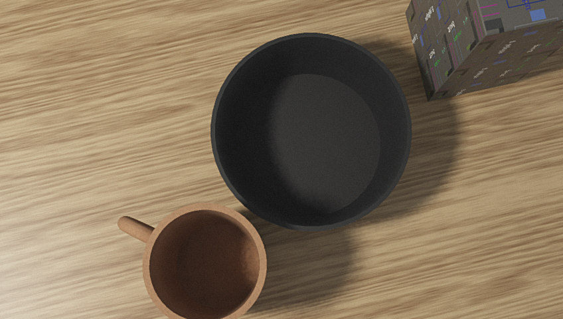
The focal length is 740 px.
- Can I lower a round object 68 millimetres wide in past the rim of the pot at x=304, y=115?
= Yes.
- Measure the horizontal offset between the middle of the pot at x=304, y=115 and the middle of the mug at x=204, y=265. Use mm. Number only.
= 114
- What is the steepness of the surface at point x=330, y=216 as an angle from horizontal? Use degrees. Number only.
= 69
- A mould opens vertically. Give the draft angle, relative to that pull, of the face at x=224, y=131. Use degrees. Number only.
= 11
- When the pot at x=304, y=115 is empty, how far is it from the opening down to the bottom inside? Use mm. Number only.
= 61
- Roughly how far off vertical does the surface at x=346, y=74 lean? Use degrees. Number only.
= 19
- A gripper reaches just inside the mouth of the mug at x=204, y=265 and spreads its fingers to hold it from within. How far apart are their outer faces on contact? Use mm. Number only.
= 69
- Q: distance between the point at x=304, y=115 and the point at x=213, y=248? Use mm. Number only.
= 122
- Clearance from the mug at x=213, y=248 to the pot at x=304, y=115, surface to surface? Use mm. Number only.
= 7
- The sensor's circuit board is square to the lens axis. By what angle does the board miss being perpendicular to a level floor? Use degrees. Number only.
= 82
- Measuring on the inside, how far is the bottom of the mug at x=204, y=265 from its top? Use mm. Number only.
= 97
